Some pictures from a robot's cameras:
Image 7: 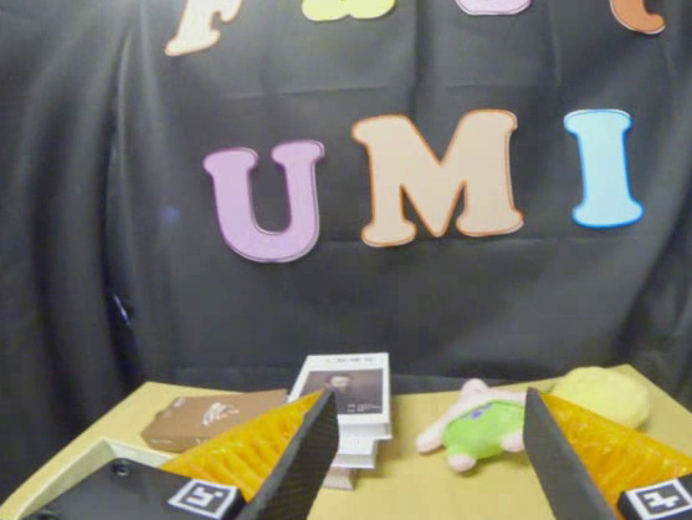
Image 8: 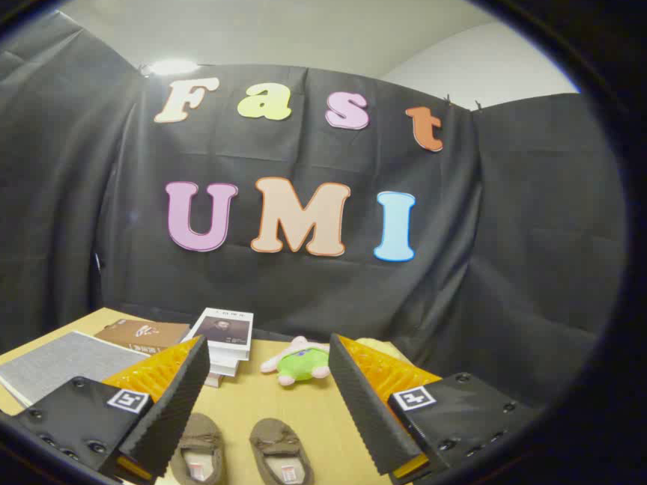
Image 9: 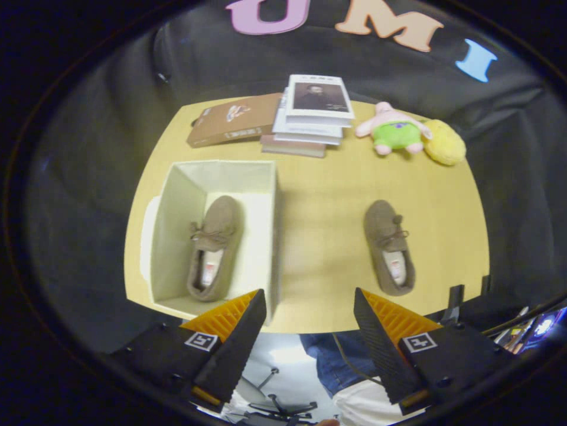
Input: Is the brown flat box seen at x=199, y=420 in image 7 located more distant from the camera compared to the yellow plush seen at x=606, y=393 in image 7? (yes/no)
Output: Yes
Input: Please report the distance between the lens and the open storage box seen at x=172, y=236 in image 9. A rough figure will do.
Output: 31 centimetres
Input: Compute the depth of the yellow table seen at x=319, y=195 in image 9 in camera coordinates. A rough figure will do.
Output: 45 centimetres
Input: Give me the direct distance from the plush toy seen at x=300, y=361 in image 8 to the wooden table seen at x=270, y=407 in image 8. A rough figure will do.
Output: 15 centimetres
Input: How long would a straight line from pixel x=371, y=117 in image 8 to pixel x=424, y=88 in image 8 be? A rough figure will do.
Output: 78 centimetres
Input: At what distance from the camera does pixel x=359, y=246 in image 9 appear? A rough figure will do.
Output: 40 centimetres
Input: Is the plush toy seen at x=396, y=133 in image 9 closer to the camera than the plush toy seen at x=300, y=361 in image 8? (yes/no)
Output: Yes
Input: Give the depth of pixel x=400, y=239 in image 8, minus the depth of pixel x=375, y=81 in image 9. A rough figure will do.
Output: 44 centimetres
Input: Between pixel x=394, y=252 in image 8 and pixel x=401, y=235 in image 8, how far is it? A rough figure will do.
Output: 9 centimetres
